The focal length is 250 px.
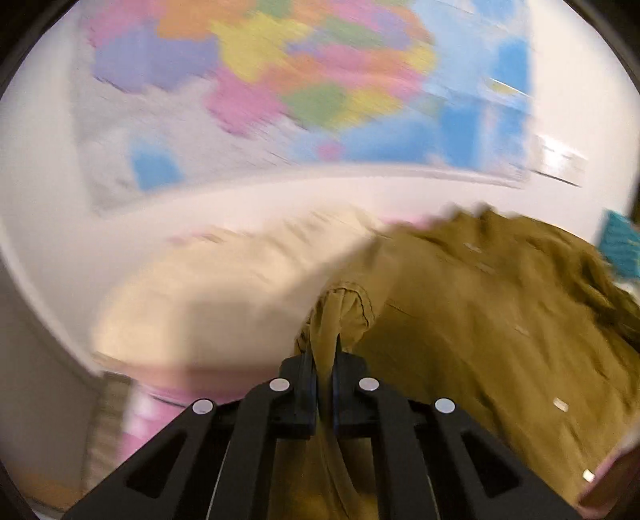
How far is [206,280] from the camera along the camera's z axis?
31.0 centimetres

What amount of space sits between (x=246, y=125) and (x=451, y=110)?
329 millimetres

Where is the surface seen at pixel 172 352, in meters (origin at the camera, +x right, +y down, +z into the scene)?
(-0.182, 0.099, 0.254)

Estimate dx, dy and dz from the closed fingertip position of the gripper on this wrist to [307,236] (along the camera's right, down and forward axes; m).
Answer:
(-0.015, -0.086, 0.215)

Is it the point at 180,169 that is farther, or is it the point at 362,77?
the point at 180,169

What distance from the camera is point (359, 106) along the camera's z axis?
0.299m

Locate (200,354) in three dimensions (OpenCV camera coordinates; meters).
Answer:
(-0.139, 0.096, 0.252)

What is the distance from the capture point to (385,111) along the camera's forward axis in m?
0.304

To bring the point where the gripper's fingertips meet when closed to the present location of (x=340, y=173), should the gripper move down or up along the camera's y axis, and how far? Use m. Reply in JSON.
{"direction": "up", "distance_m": 0.197}

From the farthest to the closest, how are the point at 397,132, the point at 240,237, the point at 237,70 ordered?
the point at 240,237
the point at 397,132
the point at 237,70

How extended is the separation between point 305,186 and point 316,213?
0.054m

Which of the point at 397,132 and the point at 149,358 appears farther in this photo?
the point at 397,132

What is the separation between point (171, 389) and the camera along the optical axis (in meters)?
0.247

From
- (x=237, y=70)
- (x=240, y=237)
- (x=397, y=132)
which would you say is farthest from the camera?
(x=240, y=237)

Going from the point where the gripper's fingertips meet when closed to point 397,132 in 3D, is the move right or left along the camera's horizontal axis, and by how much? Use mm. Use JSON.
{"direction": "right", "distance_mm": 123}

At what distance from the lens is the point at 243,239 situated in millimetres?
383

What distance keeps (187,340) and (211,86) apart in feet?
1.177

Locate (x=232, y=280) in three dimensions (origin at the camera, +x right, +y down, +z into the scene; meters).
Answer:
(-0.113, 0.010, 0.306)

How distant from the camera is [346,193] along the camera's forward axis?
400 mm

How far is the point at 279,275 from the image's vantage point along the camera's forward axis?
30.5cm

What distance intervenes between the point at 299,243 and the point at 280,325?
126mm

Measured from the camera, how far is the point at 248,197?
394 millimetres

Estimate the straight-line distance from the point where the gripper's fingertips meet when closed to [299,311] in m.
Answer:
0.142

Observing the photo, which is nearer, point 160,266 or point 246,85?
point 246,85

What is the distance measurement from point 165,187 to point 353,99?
0.349m

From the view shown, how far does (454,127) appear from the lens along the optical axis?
312mm

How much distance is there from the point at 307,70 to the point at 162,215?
0.364m
